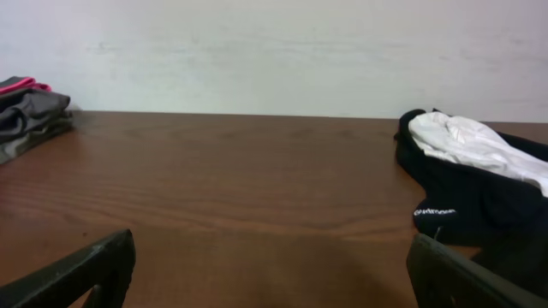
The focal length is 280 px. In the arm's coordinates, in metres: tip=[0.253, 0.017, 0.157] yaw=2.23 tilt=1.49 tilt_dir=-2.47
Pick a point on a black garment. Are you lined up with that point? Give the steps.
Black garment: pixel (480, 205)
Spot straight below the gripper: below the image
Offset right in the image ~ 0.237 m
Offset up in the image ~ 0.192 m
Image right, in the arm's axes = (cos(yaw), sin(yaw)) = (cos(2.23), sin(2.23)) = (-0.612, 0.790)
Image up, in the arm's axes = (-sin(yaw), cos(yaw)) = (-0.790, -0.612)
Move = offset right * image right + offset up * image up = 0.237 * (-0.612, 0.790) + 0.192 * (-0.790, -0.612) = (-0.297, 0.070) m
Target = tip + move = (0.253, 0.017) + (-0.297, 0.070) = (-0.044, 0.087) m
Length of the move = sqrt((-0.297)**2 + 0.070**2) = 0.305 m
Lined up (within 0.02 m)? 0.305 >= 0.02, so no
